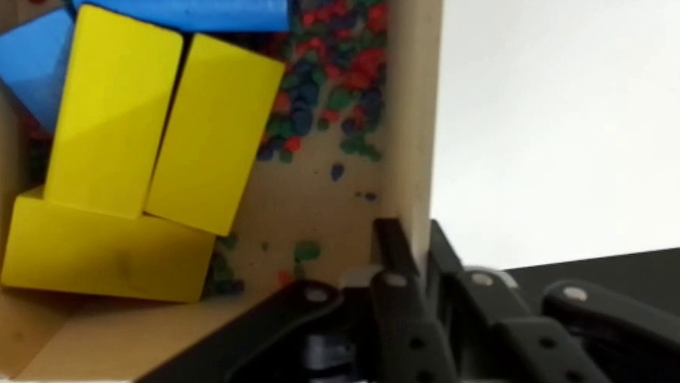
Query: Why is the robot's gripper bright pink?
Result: It isn't pink; it's black.
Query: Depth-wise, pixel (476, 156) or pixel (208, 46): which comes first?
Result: pixel (208, 46)
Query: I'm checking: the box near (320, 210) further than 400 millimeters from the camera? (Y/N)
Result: N
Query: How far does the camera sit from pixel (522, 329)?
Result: ~103 millimeters
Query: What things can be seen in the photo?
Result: A light-colored box holding yellow and blue blocks and many small colored bits, a black gripper, and a white surface next to a dark area.
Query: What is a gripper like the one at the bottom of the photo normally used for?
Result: Grasping and moving objects.
